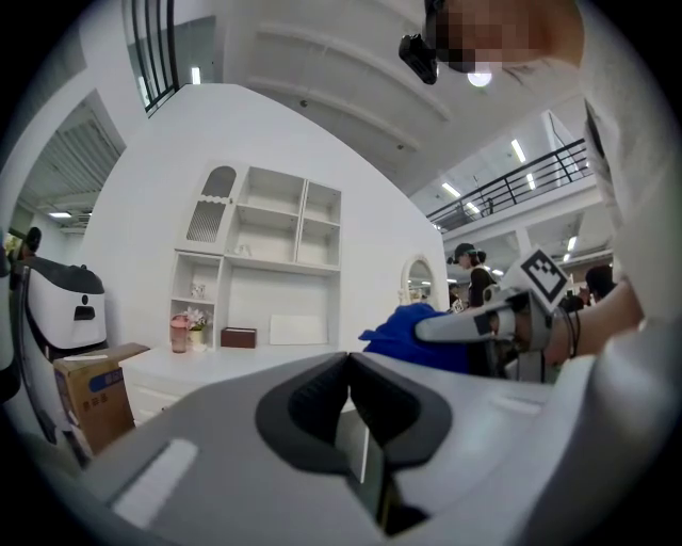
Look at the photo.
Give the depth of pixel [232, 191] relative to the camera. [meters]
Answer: 0.81 meters.
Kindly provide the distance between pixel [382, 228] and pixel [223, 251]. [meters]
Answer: 1.42 meters.
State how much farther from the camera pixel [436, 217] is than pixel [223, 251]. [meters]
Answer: 4.00 meters.
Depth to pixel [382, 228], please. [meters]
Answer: 1.63 meters.
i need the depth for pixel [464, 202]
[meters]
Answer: 3.88 meters.
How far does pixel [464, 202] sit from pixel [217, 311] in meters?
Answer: 5.74 meters.
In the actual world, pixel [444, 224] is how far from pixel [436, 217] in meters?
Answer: 0.44 meters.
